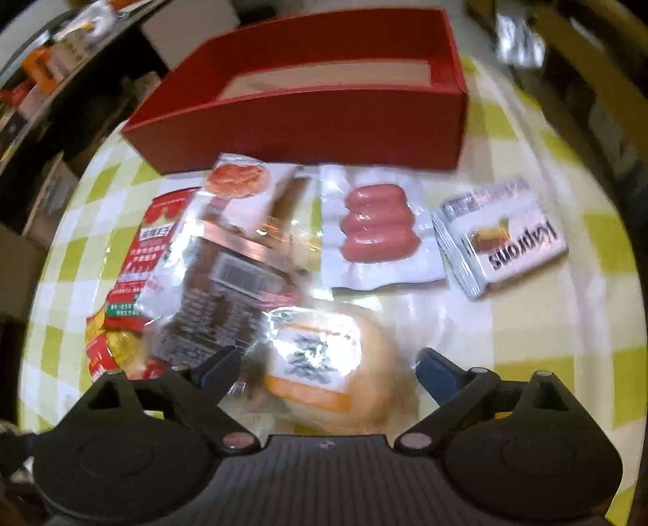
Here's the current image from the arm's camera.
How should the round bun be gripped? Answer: Gently, to avoid squashing it
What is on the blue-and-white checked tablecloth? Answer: The checked cloth is yellow-green and white, with food packets and a red box on it
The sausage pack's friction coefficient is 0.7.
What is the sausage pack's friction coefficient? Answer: 0.7
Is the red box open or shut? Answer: Open
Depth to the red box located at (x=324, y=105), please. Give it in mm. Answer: 159
